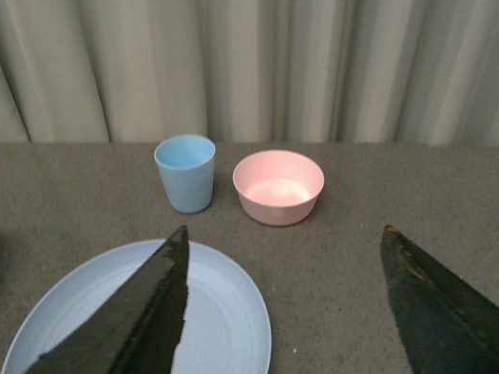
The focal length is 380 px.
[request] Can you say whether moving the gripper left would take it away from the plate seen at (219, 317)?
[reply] nope
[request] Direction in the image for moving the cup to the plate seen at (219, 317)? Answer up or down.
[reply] down
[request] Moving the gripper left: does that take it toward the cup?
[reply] yep
